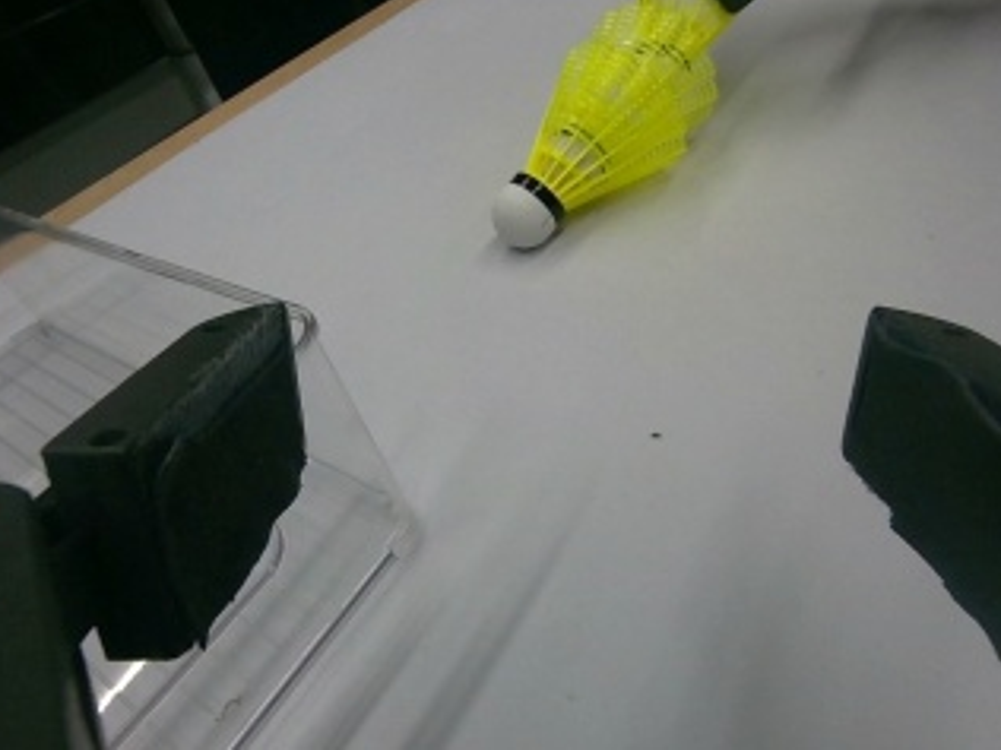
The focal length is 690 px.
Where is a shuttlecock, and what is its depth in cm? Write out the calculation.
Location: (635, 96)
Endpoints: (558, 83), (648, 172)
Size in pixels = √((648 − 558)² + (172 − 83)²) = 127 px
True size ≈ 5.2 cm
Distance from the camera = focal length × true size / size in pixels = 690 × 5.2 / 127 = 28.3 cm
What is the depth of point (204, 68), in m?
1.743
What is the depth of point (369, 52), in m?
0.526
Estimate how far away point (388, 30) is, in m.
0.563
